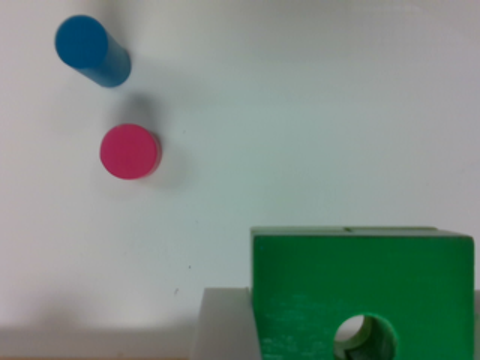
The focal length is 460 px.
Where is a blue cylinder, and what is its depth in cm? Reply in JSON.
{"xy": [86, 47], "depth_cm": 24.9}
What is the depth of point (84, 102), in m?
0.308
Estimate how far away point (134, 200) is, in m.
0.312
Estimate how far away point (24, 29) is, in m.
0.305
